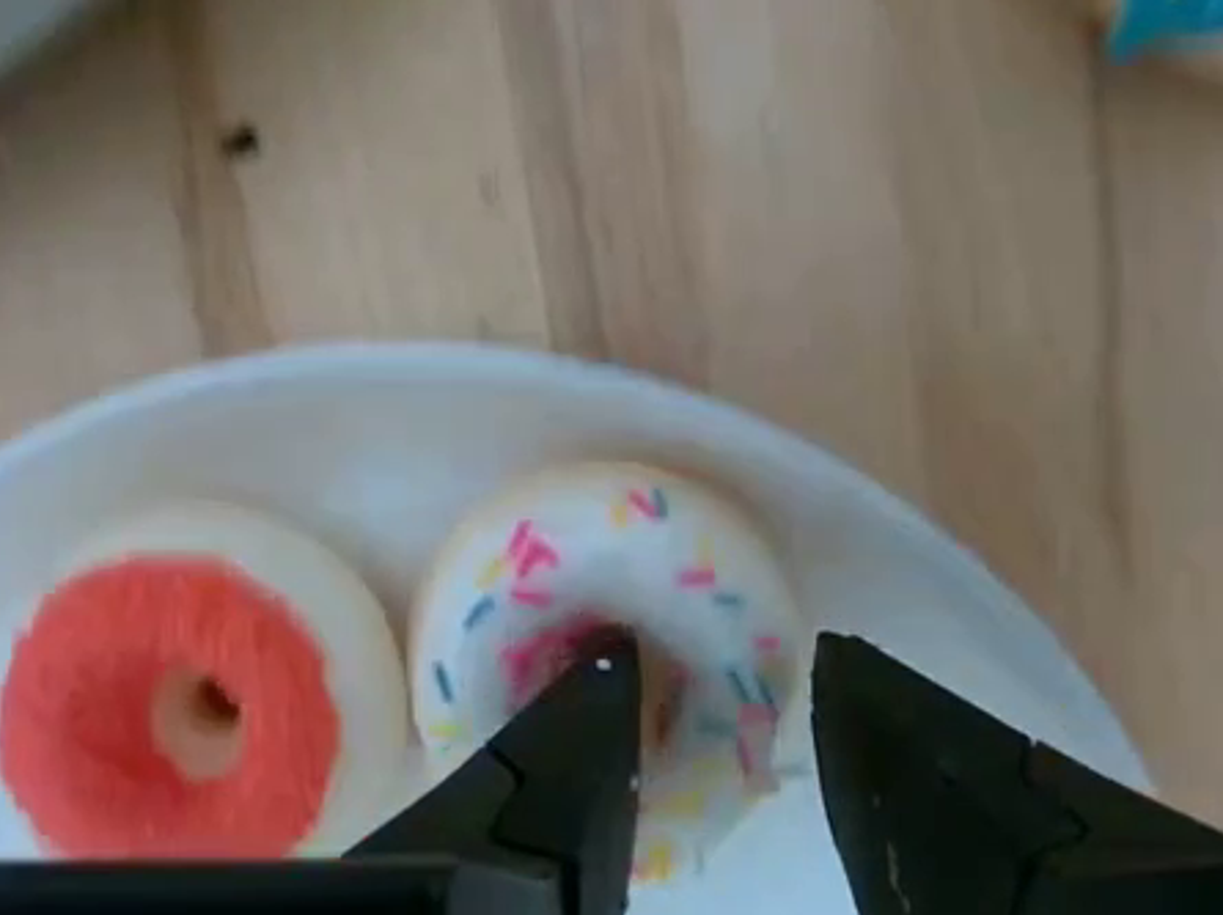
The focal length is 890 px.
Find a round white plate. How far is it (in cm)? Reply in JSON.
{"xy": [355, 438], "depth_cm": 11.4}
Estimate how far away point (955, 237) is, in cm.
11.6
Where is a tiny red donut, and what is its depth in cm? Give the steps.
Location: (152, 616)
Endpoints: (1, 704), (336, 709)
Size in pixels = sqrt((336 - 1)^2 + (709 - 704)^2) = 335 px
Real size: about 3.9 cm
Distance from the camera = focal length * real size / size in pixels = 890 * 3.9 / 335 = 10.4 cm
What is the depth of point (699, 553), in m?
0.107
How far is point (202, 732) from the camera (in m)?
0.112
